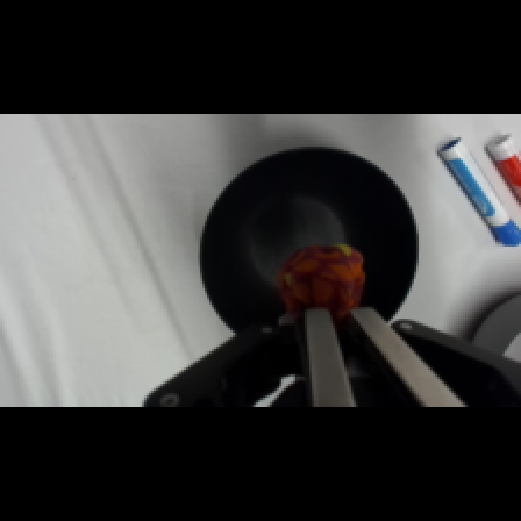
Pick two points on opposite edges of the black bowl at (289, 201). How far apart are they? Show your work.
True size ≈ 16.7 cm
Edges: (204, 245), (415, 229)
Size in the image = √((415 - 204)² + (245 - 229)²) = 212 px
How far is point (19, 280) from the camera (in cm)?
28.5
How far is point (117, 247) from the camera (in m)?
0.279
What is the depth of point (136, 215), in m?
0.272
